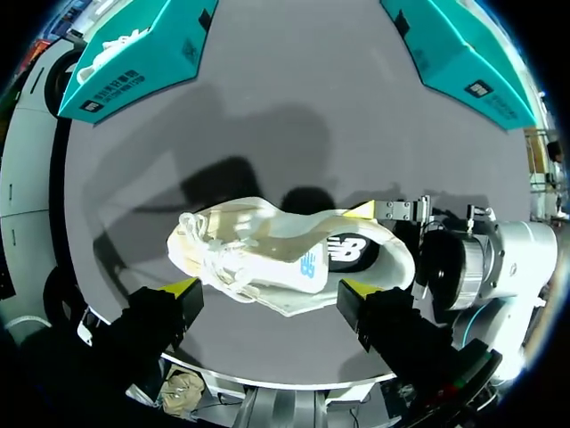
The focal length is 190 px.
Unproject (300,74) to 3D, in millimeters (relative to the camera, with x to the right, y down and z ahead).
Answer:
(32, -206, 224)

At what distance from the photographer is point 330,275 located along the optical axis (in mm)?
203

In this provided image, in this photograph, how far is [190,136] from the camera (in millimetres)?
253

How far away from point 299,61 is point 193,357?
0.62 metres

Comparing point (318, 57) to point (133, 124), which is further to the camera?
point (133, 124)

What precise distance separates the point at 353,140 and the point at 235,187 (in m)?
0.17

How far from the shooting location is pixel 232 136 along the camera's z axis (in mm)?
246

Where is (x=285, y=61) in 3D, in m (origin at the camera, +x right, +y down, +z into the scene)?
(0.010, -0.235, 0.223)

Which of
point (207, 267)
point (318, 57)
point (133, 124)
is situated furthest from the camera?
point (133, 124)

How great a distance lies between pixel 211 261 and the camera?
17.2cm

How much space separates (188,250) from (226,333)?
0.632 feet

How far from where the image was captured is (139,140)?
0.26m

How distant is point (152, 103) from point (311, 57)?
29.5 centimetres

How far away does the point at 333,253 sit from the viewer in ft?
0.68

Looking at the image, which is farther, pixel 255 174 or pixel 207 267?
pixel 255 174

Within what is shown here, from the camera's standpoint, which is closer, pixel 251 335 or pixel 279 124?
pixel 279 124

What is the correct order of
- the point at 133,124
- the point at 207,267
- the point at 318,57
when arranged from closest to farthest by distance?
the point at 207,267 → the point at 318,57 → the point at 133,124

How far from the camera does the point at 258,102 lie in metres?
0.24

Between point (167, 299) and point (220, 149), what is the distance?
0.23 meters

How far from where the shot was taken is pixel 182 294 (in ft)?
0.24

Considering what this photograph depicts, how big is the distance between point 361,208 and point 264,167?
13.4 centimetres

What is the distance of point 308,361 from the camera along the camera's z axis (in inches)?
10.88

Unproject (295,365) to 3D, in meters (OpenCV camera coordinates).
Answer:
(0.032, 0.297, 0.281)
